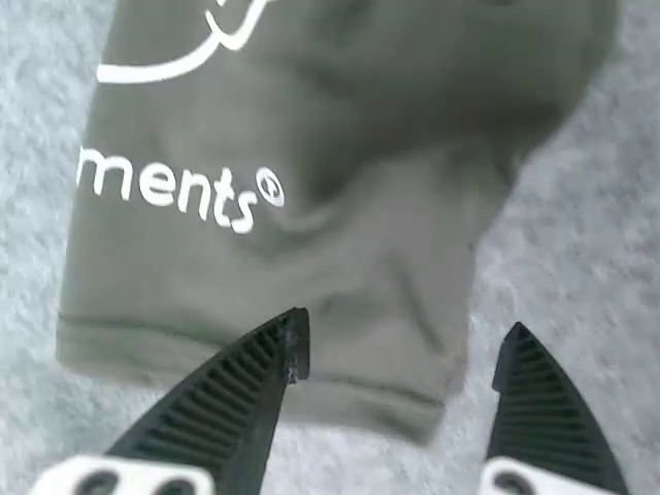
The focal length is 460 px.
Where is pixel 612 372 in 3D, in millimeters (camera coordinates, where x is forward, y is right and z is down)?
(191, 111, 51)

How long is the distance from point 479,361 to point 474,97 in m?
0.107

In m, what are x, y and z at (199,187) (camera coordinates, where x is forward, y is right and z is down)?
(0.176, -0.053, -0.023)

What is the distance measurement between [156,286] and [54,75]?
0.288 ft

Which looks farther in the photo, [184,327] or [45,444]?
[45,444]

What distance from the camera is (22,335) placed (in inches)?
8.34

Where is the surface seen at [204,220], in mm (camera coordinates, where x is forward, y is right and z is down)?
(177, -52, -11)

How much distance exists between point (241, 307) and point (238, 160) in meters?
0.057

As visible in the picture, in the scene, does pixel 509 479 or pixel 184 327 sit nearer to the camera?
pixel 509 479

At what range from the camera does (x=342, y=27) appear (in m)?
0.152

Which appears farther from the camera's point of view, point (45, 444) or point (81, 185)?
point (45, 444)

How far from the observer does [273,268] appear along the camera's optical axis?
0.585 ft

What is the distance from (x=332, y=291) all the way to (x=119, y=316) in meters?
0.095

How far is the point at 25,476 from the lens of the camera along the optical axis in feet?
0.786

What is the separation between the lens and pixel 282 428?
21.6 centimetres

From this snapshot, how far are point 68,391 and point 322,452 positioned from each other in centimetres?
12.2

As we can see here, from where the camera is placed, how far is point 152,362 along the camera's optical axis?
20.7cm

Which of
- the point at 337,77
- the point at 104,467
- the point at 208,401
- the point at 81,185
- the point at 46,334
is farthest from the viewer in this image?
the point at 46,334

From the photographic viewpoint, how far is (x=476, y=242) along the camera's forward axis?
0.590ft

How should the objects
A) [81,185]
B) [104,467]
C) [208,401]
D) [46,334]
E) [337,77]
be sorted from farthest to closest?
[46,334]
[81,185]
[337,77]
[208,401]
[104,467]

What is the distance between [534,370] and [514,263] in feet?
0.277

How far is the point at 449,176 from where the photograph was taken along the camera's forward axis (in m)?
0.164

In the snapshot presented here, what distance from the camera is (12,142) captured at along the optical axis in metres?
0.185
